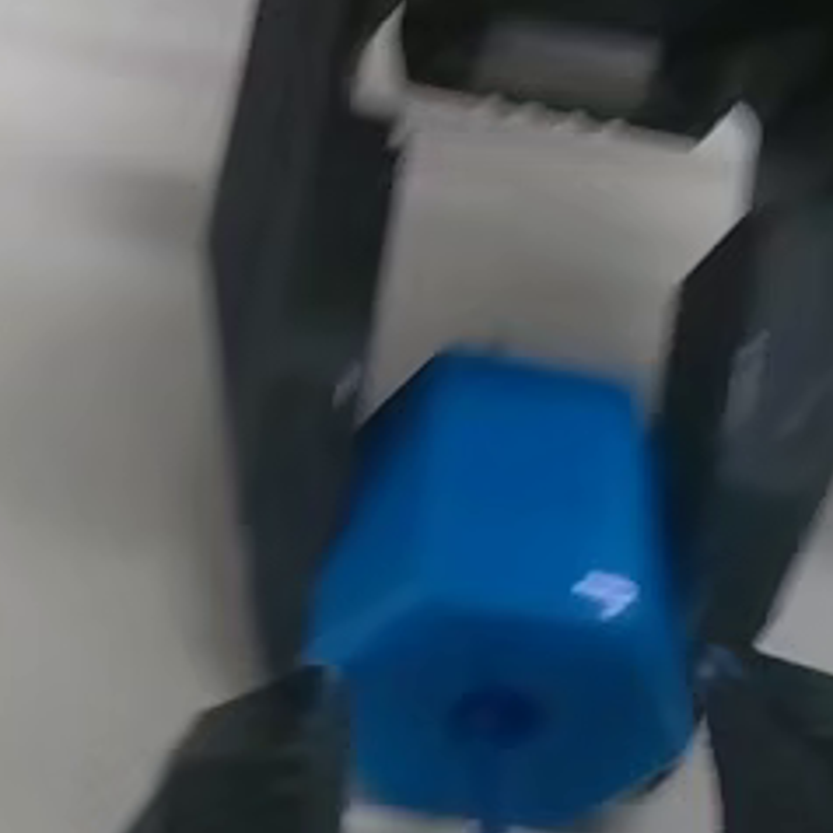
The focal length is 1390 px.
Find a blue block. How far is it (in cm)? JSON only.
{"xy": [495, 617], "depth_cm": 10.5}
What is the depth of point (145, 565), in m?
0.136
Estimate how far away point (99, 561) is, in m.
0.136
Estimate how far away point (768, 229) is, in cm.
12.5
